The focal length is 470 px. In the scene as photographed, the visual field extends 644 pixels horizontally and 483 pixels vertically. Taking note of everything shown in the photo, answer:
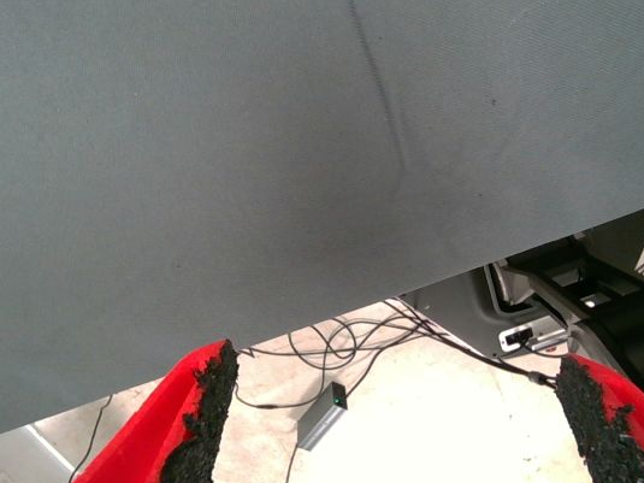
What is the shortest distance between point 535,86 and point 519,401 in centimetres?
130.8

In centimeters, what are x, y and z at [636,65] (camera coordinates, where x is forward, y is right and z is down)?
(20.8, 14.6, -8.2)

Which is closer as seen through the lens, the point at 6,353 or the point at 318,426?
the point at 6,353

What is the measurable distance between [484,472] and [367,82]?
1.54m

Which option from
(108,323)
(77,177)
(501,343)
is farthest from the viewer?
(501,343)

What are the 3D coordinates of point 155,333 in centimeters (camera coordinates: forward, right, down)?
(25.2, -8.7, 4.8)

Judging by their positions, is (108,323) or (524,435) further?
(524,435)

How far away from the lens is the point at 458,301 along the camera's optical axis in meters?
0.89

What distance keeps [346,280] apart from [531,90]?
12.8cm

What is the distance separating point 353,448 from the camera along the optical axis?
1355mm

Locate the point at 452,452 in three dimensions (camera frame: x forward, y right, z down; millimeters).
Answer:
(1378, 395, 641)

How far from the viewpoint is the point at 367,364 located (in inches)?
48.39

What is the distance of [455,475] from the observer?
142.1cm

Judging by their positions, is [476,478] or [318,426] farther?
[476,478]

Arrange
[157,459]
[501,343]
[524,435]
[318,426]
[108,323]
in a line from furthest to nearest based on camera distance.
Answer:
[524,435]
[318,426]
[501,343]
[108,323]
[157,459]

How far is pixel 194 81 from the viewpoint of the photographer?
0.664 ft

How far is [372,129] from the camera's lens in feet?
0.70

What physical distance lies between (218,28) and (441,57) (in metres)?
0.09

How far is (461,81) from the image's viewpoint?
0.21m

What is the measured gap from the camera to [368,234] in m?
0.24

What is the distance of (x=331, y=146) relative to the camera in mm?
217

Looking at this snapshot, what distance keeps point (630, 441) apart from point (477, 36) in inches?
7.04

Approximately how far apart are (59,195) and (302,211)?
4.34 inches
